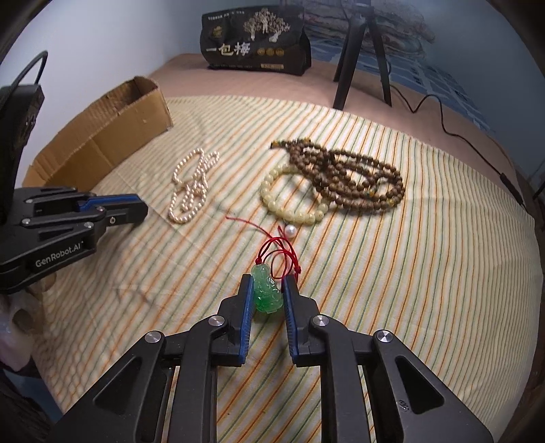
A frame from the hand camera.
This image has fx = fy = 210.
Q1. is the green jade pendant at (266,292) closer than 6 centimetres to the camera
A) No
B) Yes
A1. A

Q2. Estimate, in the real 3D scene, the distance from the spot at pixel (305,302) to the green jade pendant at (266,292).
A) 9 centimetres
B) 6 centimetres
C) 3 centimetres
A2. C

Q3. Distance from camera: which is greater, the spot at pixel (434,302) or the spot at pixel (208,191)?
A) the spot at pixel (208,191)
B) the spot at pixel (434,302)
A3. A

